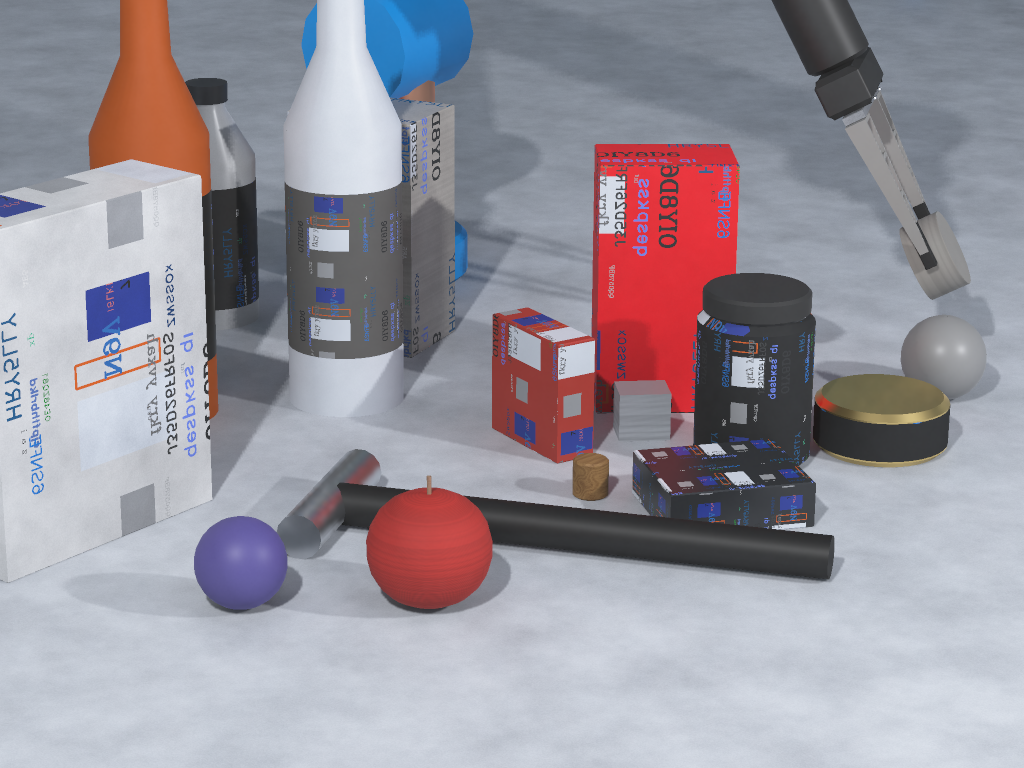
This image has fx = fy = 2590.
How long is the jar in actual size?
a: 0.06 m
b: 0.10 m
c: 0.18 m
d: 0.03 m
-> b
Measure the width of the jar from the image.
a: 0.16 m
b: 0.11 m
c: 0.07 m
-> c
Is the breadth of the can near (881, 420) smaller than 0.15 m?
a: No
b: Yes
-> b
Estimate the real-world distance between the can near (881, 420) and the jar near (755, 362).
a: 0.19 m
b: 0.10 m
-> b
